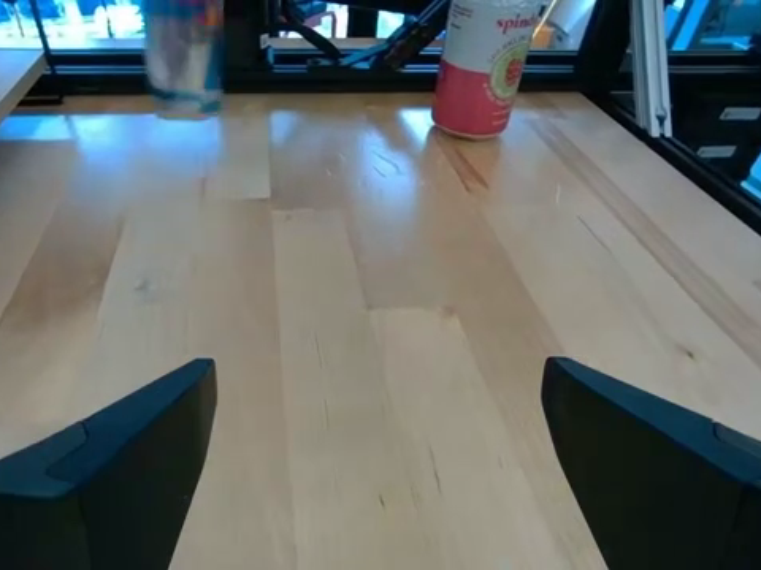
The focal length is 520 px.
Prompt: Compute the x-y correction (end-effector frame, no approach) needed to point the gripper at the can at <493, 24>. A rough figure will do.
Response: Approximately 11 cm to the right and 11 cm up.

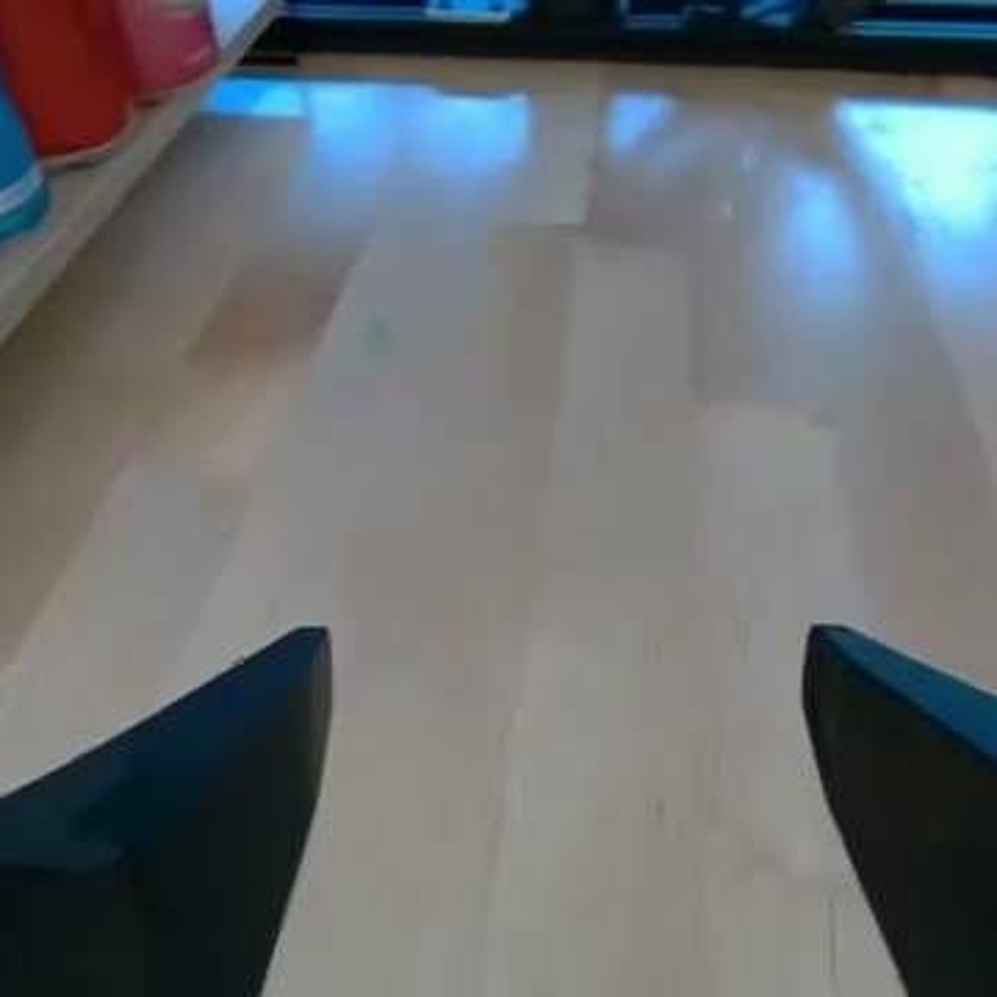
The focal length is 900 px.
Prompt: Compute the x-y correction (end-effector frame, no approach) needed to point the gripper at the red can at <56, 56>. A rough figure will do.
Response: Approximately 16 cm to the left and 10 cm up.

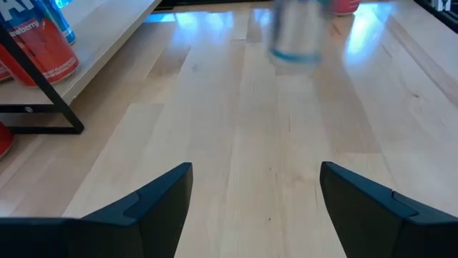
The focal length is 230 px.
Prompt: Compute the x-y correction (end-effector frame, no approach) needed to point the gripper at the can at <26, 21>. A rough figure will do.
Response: Approximately 20 cm to the left and 8 cm up.

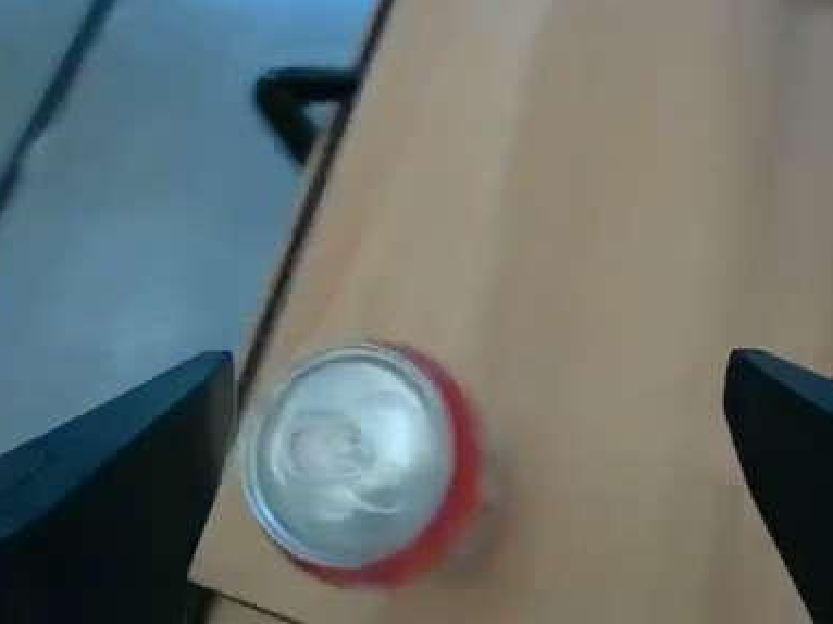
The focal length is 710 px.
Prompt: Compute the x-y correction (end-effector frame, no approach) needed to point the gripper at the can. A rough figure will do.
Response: Approximately 2 cm to the left and 5 cm down.

